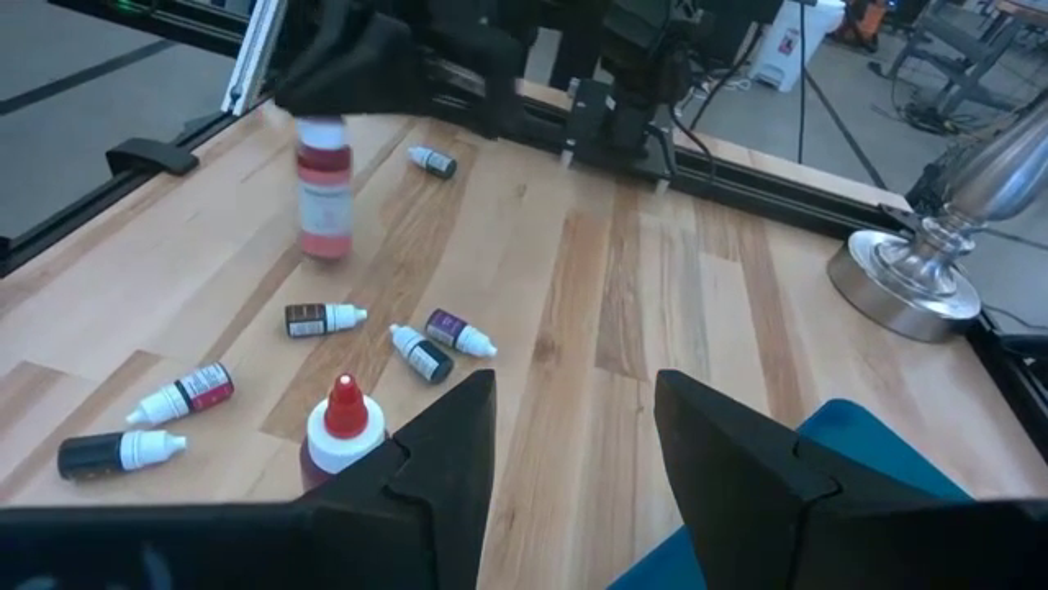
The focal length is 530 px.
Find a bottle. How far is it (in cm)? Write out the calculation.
Position in the image: (325, 154)
Endpoints: (300, 189), (349, 189)
Size in pixels = 349 - 300 = 49 px
Physical size ≈ 3.0 cm
Depth = focal length · physical size / size in pixels = 530 · 3.0 / 49 = 32.4 cm
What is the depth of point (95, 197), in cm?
37.8
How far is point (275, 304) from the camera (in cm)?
34.8
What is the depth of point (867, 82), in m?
4.508
